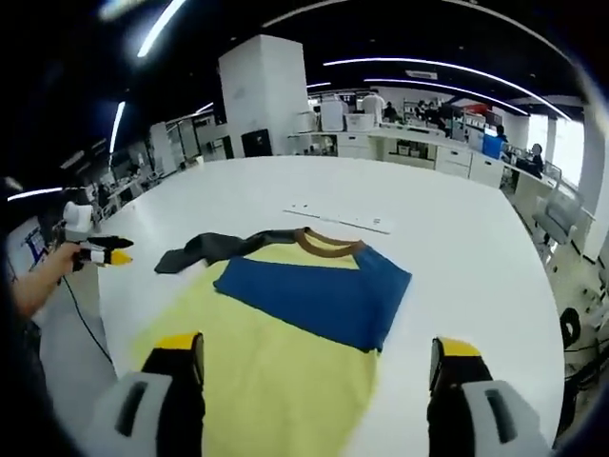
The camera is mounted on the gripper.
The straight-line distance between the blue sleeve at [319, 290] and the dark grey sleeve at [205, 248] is 11 inches.
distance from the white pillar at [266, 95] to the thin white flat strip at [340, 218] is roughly 104 inches
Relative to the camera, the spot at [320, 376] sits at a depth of 8 inches.
